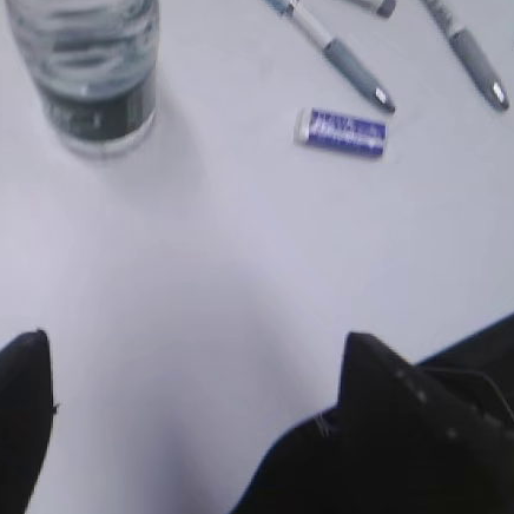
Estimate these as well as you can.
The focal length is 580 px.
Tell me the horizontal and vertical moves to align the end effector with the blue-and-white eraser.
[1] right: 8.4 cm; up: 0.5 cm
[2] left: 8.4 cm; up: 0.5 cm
[1] right: 8.4 cm; up: 0.5 cm
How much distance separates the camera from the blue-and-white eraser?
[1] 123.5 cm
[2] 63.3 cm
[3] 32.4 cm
[3] 32.4 cm
